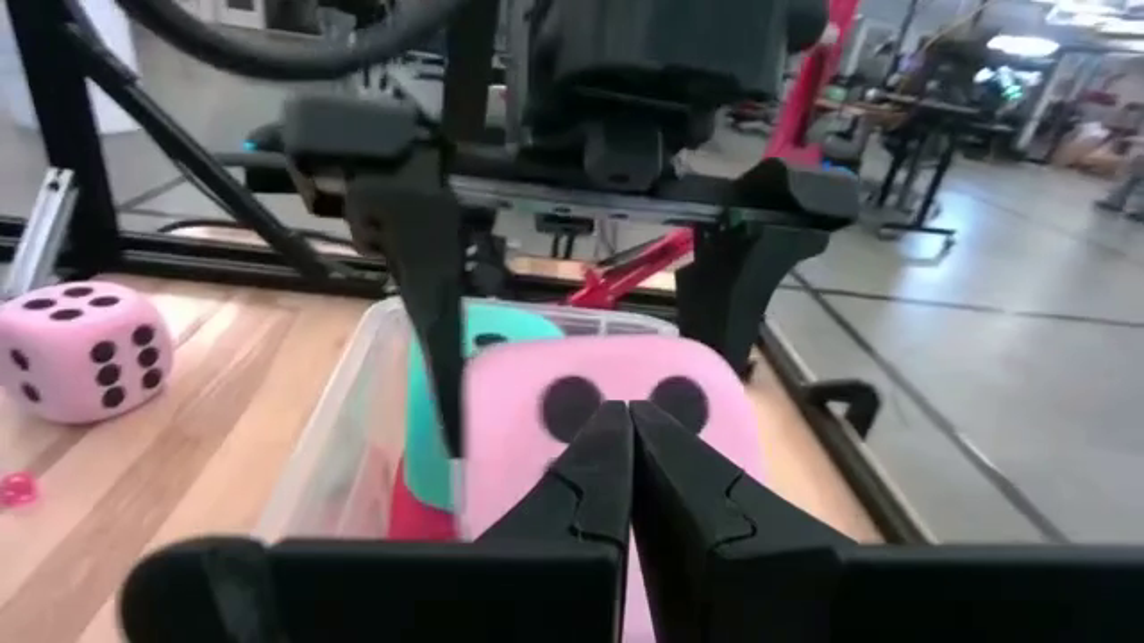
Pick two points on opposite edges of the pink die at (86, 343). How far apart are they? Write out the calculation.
True size ≈ 10.4 cm
Endpoints: (86, 283), (86, 422)
Apparent size = 422 - 283 = 139 px
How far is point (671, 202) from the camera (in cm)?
19.6
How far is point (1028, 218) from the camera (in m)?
5.259
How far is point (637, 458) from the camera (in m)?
0.086
